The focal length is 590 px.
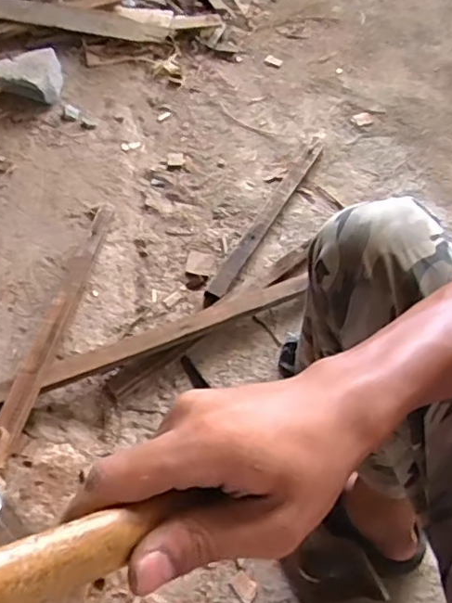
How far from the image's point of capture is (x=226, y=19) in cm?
145.3

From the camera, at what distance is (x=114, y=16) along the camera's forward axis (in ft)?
4.41

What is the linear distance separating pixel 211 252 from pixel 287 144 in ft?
1.11

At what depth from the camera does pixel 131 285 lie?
102.1 cm

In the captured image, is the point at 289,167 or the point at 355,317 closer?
the point at 355,317

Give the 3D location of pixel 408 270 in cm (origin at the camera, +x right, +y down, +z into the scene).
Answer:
(14.3, -2.5, 46.1)

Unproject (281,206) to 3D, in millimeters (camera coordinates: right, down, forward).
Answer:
(107, -183, 1127)

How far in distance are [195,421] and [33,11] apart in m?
1.36

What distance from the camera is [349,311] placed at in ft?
1.59

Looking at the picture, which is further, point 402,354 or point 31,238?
point 31,238

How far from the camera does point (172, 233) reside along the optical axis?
43.21 inches

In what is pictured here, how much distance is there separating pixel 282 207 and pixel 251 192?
76 mm

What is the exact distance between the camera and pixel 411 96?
135.2 centimetres

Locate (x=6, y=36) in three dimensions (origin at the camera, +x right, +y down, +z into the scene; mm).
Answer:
(-502, -607, 1325)

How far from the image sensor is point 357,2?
1552 mm

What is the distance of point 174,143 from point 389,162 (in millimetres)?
456

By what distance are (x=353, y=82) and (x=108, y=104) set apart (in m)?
0.58

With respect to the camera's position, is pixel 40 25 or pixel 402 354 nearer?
pixel 402 354

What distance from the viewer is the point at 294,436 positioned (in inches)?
9.82

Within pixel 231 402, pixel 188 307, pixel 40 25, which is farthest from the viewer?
pixel 40 25

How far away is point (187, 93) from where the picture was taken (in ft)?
4.32

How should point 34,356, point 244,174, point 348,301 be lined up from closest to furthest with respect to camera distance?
point 348,301, point 34,356, point 244,174

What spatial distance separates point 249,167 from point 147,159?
209 millimetres
